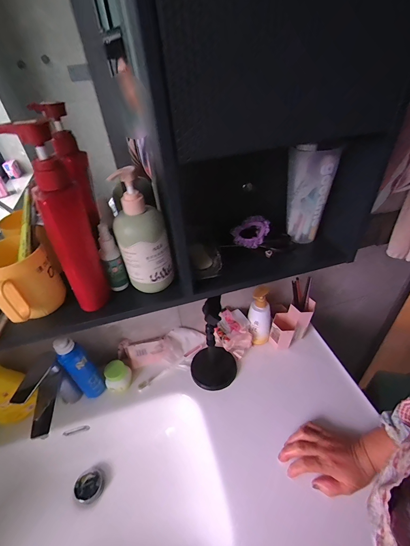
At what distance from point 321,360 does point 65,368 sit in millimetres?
587

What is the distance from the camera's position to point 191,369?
671 millimetres

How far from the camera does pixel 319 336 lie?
28.04 inches

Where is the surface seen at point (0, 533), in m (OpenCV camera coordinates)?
(-0.388, 0.494, 0.515)

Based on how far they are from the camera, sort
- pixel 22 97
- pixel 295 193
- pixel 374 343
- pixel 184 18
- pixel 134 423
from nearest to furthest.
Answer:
pixel 184 18
pixel 295 193
pixel 134 423
pixel 374 343
pixel 22 97

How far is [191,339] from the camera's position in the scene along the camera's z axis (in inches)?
28.35

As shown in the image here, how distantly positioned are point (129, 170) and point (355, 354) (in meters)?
1.238

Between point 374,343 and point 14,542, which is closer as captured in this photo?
point 14,542

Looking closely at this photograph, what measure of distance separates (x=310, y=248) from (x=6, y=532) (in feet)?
2.615

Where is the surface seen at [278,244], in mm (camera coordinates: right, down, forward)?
(137, -53, 507)

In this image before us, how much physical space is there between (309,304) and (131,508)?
62.3cm

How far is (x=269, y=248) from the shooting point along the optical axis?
0.499 metres

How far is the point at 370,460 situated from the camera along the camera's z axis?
1.539ft

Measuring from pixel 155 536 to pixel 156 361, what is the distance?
13.26 inches

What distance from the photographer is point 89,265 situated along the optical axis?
0.398 meters

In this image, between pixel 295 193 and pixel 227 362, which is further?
pixel 227 362

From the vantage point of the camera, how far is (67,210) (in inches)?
13.56

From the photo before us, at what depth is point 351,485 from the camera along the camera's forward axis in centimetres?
45.9

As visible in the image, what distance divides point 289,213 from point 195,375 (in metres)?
0.425

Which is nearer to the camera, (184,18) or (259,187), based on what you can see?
(184,18)

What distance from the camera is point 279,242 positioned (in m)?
0.510

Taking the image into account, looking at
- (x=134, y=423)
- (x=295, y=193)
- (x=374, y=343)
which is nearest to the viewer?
(x=295, y=193)

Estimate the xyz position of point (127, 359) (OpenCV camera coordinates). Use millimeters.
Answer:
(-194, 218, 683)
